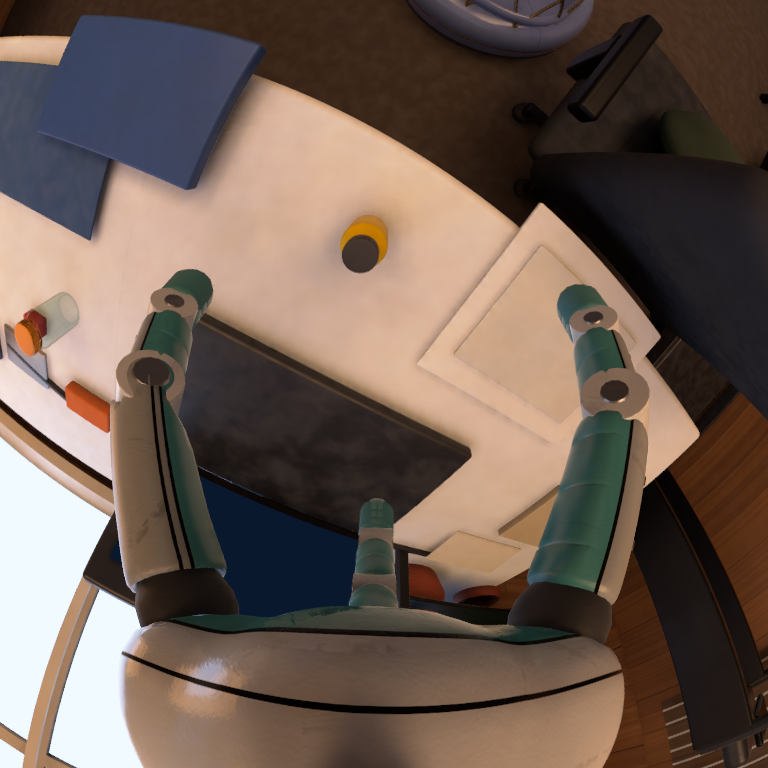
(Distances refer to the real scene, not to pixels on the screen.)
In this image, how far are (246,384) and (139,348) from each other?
0.400 m

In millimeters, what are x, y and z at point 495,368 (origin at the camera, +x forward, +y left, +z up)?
(443, -149, 21)

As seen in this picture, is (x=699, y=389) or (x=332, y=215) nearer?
(x=332, y=215)

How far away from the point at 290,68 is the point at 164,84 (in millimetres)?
815

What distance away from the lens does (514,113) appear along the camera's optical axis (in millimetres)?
764

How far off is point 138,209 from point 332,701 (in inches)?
20.04

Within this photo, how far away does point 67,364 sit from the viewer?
460mm

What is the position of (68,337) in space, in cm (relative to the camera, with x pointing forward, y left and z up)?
(42.8, 56.7, 8.4)

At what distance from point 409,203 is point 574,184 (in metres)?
0.239

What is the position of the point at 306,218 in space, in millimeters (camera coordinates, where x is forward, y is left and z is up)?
(350, 88, 187)

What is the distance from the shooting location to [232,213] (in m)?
0.343

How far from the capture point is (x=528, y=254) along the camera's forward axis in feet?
1.181

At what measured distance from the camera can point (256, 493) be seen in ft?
1.994

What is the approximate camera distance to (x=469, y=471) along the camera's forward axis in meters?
0.577

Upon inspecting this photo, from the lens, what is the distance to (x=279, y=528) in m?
0.550

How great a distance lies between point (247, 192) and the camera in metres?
0.330

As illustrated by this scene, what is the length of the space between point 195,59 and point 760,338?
652 mm

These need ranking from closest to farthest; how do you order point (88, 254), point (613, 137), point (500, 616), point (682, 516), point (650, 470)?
point (88, 254) < point (613, 137) < point (650, 470) < point (500, 616) < point (682, 516)

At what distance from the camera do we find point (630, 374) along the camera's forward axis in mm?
67

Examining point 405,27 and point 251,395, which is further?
point 405,27

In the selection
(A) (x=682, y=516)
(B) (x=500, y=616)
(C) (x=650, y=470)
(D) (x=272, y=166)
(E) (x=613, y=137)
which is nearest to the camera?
(D) (x=272, y=166)

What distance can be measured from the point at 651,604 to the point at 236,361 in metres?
2.003

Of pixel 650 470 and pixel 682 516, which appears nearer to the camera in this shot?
pixel 650 470
